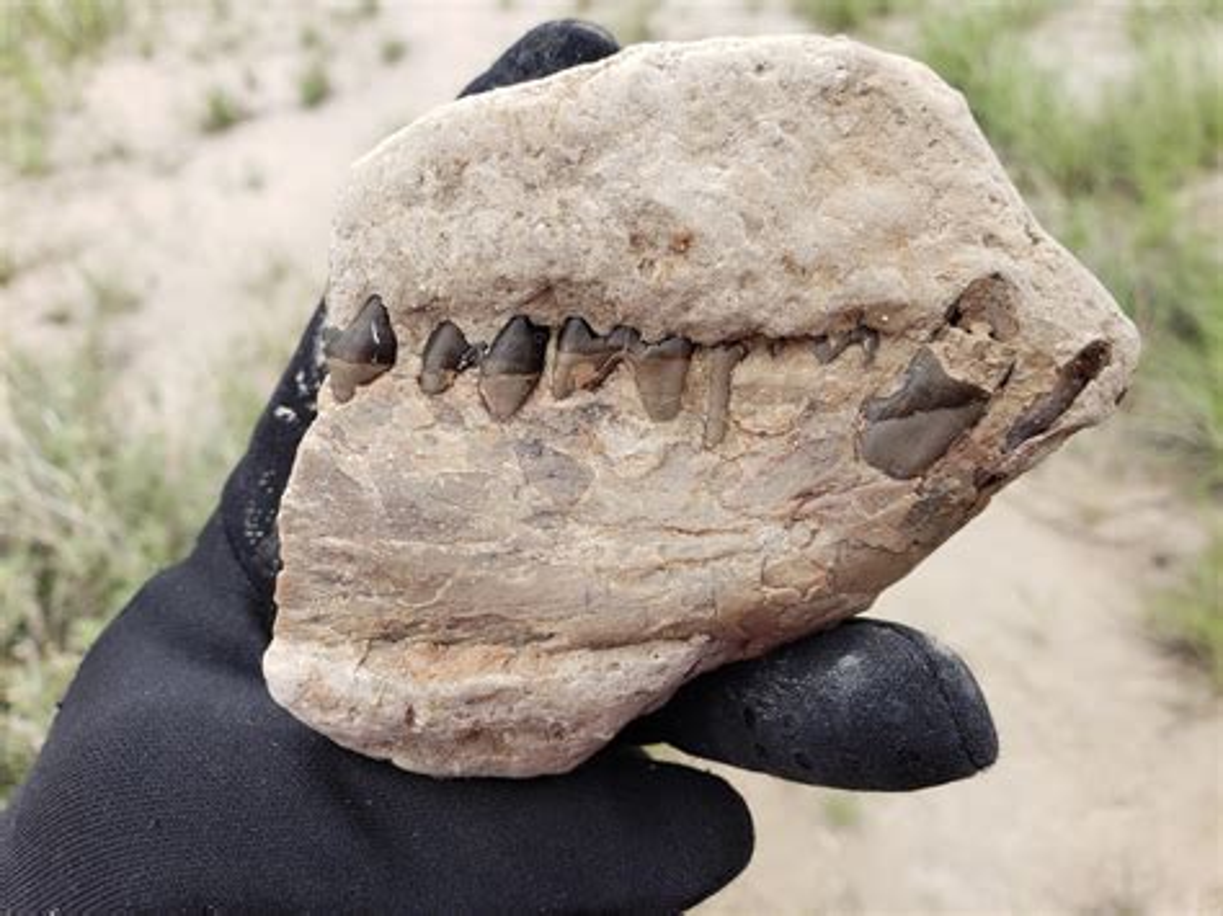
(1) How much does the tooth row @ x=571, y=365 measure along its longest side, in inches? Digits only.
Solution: 3.2
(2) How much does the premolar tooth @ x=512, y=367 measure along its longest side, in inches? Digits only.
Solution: 0.6
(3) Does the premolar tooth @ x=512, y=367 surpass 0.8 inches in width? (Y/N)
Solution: N
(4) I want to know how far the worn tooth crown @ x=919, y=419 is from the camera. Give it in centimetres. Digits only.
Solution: 26.2
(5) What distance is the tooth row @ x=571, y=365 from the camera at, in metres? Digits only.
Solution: 0.269
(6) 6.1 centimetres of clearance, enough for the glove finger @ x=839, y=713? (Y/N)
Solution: Y
